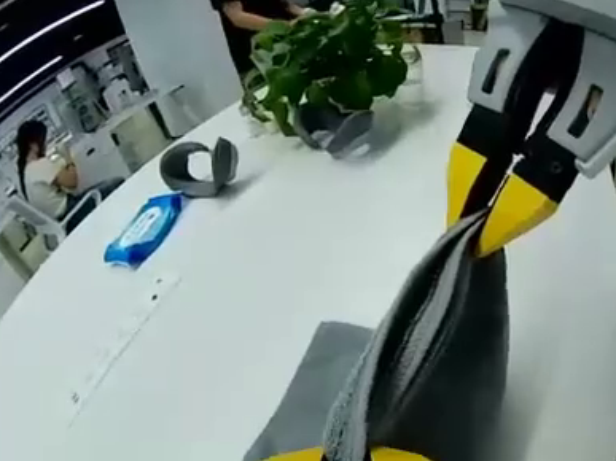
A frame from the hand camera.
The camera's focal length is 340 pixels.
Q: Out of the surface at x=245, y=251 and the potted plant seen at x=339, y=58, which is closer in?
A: surface at x=245, y=251
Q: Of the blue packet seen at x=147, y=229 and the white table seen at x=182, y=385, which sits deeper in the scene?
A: blue packet
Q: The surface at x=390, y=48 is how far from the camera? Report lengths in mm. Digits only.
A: 615
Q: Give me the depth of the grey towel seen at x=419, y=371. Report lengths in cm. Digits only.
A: 11.4
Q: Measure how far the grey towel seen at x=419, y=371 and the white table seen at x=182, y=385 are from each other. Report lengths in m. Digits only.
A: 0.310
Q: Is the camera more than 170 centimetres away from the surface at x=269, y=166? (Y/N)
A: N.
